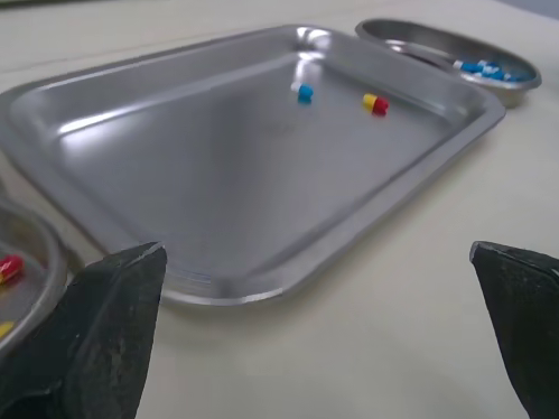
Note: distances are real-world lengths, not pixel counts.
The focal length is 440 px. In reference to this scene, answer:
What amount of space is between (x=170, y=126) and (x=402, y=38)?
301mm

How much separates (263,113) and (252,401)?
21.6 cm

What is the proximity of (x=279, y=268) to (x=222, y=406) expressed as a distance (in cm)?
5.2

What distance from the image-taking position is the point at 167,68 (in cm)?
32.3

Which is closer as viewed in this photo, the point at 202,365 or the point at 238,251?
the point at 202,365

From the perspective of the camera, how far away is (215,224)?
0.714 feet

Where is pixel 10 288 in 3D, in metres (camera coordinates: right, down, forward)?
(-0.101, 0.030, 0.166)

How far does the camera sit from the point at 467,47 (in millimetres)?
447

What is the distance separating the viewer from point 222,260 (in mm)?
198

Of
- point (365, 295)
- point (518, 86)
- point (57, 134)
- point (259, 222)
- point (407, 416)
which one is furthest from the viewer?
point (518, 86)

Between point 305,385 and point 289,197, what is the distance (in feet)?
0.361

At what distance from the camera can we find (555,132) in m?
0.344

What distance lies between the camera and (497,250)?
0.091 meters

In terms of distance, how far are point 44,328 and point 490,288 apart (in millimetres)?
85

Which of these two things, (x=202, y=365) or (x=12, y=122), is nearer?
(x=202, y=365)

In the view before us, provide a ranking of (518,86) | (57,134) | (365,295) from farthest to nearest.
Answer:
1. (518,86)
2. (57,134)
3. (365,295)

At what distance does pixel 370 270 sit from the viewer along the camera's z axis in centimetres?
20.4

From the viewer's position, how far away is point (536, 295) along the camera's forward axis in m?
0.076

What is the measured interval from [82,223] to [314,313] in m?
0.100

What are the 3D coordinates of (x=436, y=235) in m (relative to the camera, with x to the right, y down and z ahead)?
(0.082, 0.014, 0.228)

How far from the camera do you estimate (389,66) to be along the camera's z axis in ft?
1.236

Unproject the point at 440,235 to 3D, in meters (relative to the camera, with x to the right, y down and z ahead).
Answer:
(0.084, 0.014, 0.228)

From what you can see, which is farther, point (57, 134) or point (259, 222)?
point (57, 134)
